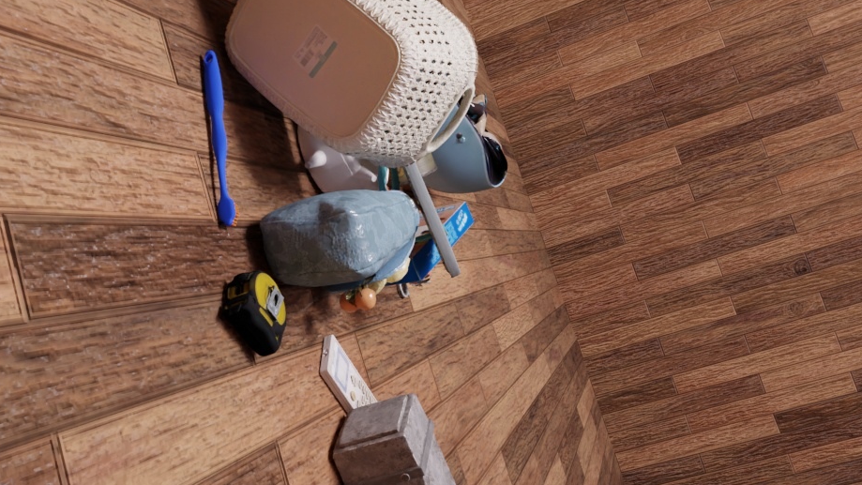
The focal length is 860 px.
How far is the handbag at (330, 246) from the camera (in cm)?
84.3
